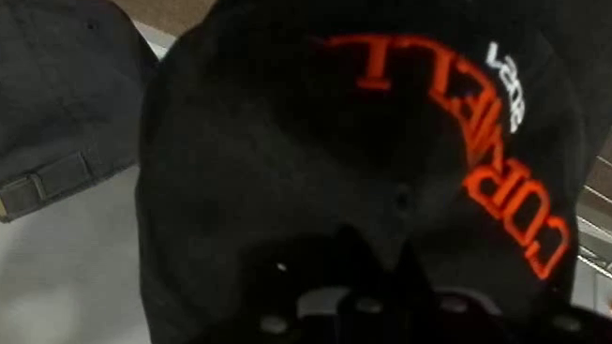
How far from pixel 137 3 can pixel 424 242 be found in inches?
57.66

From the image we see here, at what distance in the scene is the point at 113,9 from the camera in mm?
424

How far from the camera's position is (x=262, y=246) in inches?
6.32

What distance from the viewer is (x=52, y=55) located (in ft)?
1.28

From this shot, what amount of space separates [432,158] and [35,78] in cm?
29.3

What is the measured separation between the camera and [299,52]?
0.17m

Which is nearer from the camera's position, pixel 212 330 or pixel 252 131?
pixel 212 330

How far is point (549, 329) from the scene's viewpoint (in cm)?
12.3

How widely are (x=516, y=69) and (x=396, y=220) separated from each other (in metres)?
0.06

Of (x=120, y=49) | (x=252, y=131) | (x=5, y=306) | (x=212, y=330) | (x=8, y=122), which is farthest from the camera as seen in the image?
(x=5, y=306)

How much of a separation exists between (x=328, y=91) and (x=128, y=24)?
29.8cm

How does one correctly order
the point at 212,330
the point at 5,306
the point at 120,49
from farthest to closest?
the point at 5,306 > the point at 120,49 > the point at 212,330

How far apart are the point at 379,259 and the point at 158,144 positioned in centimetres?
6.2

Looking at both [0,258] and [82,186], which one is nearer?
[82,186]

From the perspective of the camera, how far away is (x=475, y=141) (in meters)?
0.17

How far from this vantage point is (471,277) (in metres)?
0.17

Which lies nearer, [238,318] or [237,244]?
[238,318]

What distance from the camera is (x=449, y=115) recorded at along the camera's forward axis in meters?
0.17

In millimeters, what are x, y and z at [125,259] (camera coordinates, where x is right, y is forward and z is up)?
(-253, 938, -122)

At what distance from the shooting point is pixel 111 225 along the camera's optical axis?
98.7 cm

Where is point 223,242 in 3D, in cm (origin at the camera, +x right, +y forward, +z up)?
(-2.0, 16.4, -1.7)

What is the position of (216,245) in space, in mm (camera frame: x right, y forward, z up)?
(-22, 165, -18)
